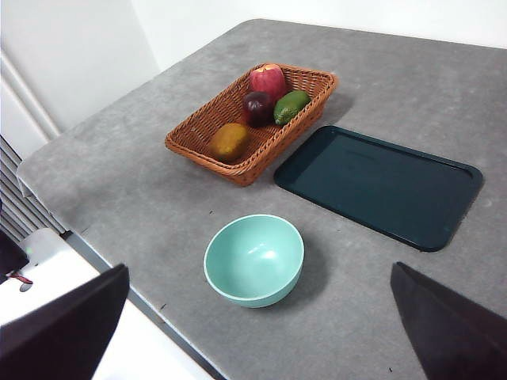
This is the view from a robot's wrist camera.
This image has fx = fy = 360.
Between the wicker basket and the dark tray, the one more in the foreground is the dark tray.
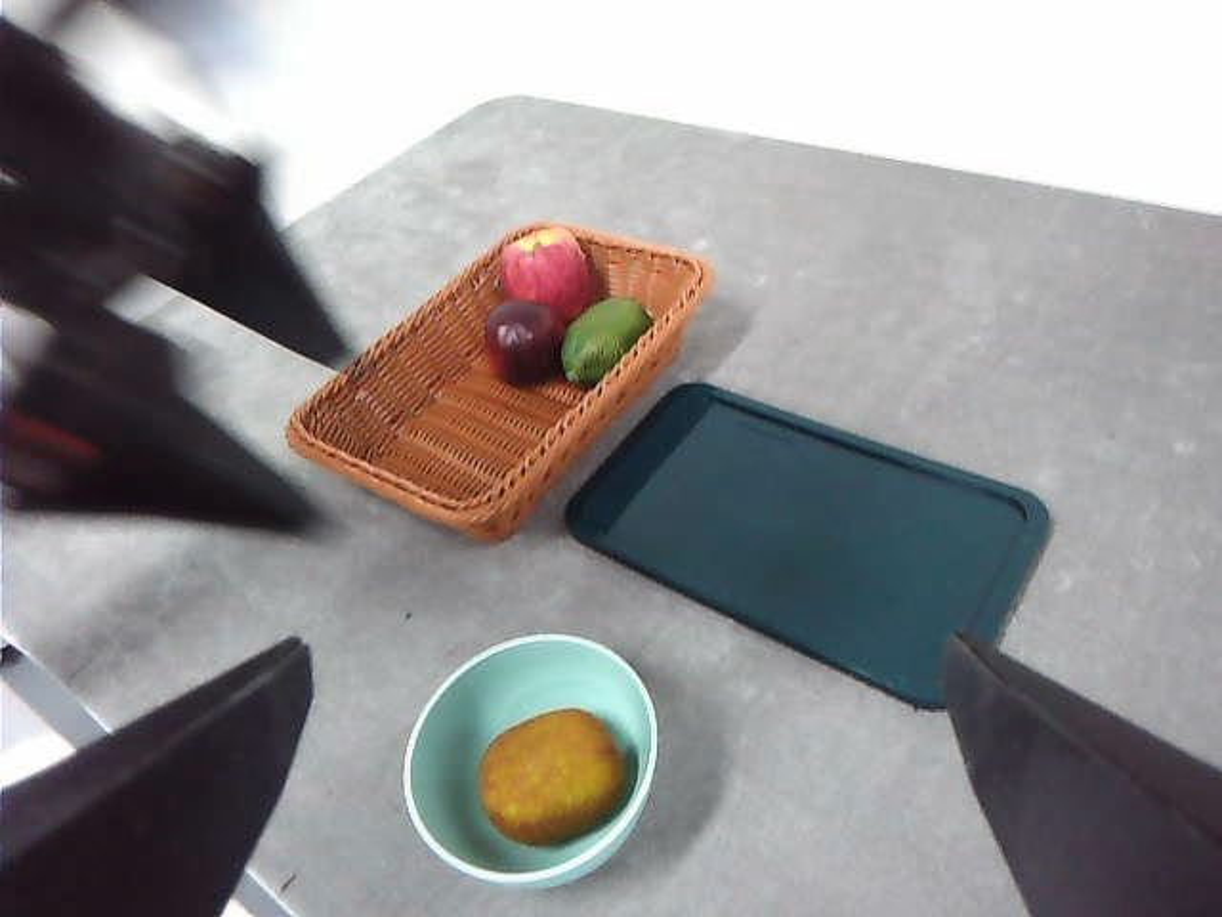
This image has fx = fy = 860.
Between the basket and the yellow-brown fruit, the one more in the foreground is the yellow-brown fruit.
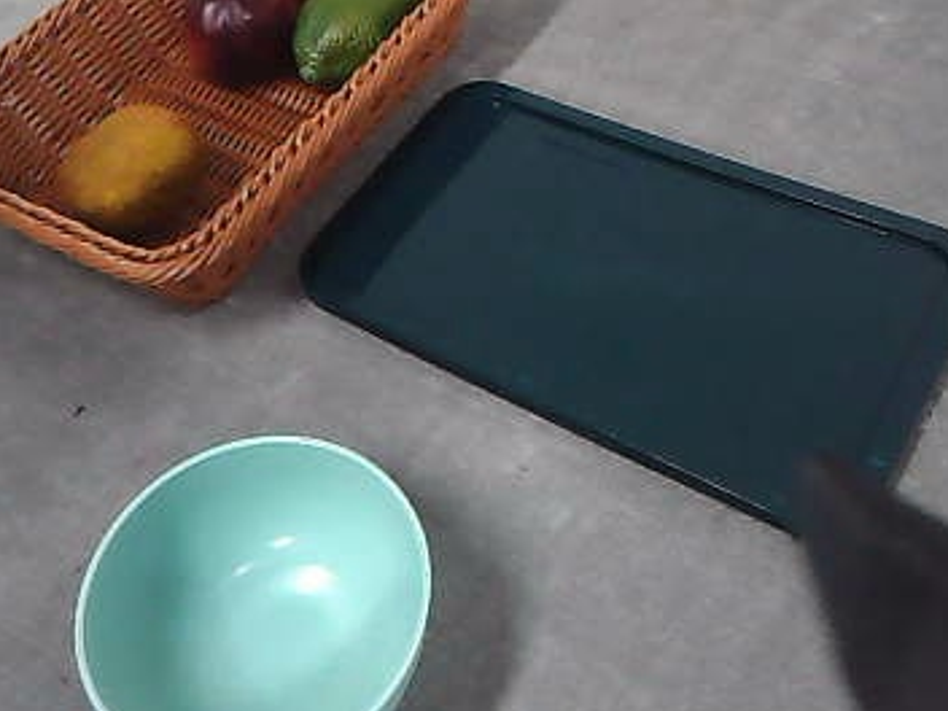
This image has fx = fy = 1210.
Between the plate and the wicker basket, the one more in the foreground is the plate.
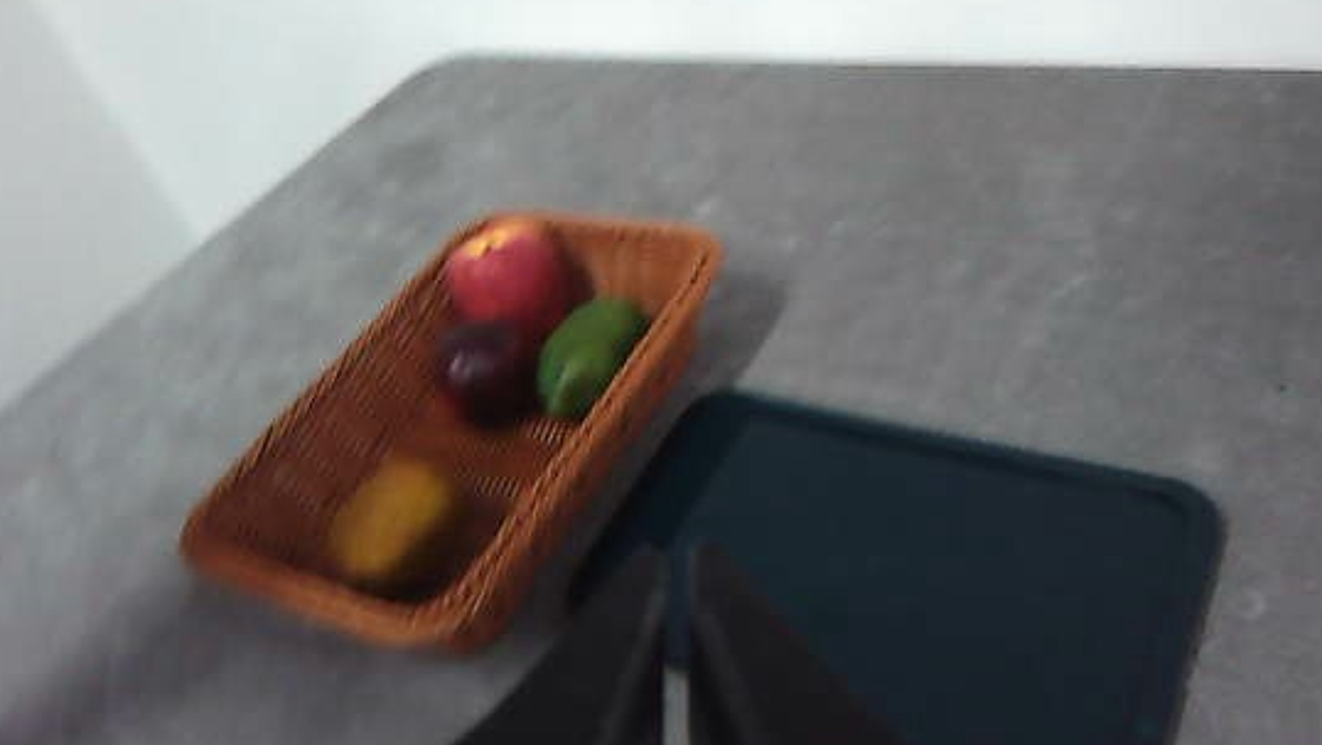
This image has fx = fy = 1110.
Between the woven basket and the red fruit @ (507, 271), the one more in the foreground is the woven basket.
